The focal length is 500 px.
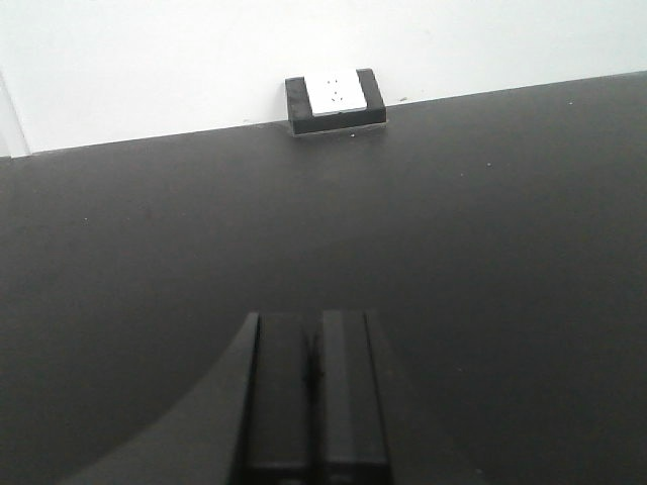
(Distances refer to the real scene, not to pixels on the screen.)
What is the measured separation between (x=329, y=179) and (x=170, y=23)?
374 mm

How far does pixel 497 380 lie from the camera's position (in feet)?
1.03

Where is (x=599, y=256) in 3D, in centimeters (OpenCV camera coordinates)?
(24.3, 3.2, 42.4)

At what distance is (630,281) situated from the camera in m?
0.39

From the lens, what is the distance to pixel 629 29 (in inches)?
33.97

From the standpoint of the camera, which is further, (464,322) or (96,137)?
(96,137)

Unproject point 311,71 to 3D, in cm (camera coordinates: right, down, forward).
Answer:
(-0.1, -24.4, 82.5)

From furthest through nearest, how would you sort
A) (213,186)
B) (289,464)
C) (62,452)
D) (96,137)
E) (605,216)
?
(96,137) > (213,186) > (605,216) > (62,452) > (289,464)

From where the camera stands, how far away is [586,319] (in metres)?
0.35

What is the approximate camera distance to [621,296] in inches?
14.77

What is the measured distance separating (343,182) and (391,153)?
0.11 meters

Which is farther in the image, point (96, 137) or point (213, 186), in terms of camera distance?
point (96, 137)

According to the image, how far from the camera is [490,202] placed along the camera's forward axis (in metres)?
0.53

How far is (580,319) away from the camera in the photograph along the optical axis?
1.168 ft

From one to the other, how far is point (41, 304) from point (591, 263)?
469 mm

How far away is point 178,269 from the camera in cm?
46.7

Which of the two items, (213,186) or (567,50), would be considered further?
(567,50)

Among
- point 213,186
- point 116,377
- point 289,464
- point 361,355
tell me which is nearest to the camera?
point 289,464

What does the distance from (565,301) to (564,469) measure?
147 mm

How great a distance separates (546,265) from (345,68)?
1.713ft

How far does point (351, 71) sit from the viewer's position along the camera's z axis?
0.82m

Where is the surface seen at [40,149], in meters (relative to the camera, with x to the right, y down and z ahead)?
(-0.445, -0.114, 0.823)

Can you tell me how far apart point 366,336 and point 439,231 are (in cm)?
39.5
